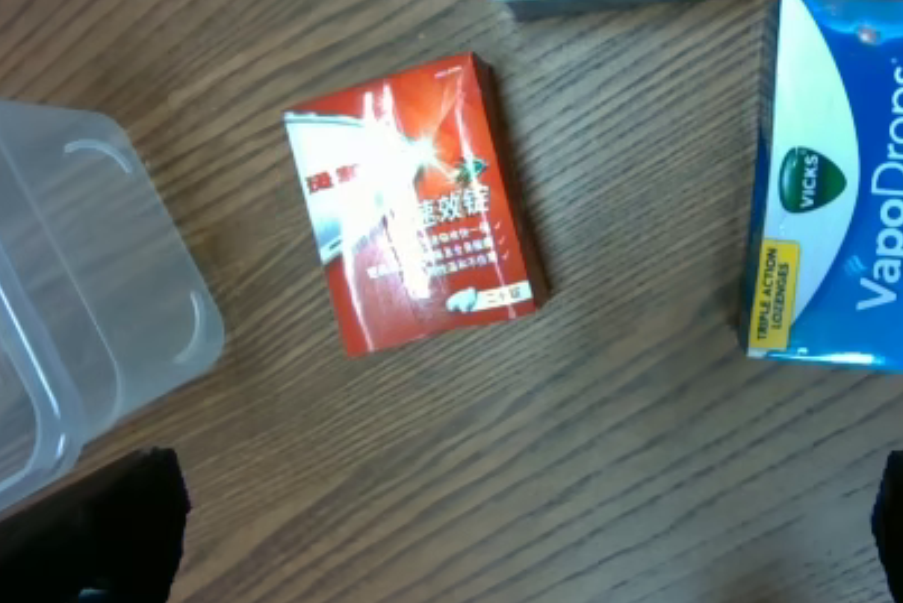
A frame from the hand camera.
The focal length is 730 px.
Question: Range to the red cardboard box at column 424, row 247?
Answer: about 23.8 cm

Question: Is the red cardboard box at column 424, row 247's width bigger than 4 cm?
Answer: yep

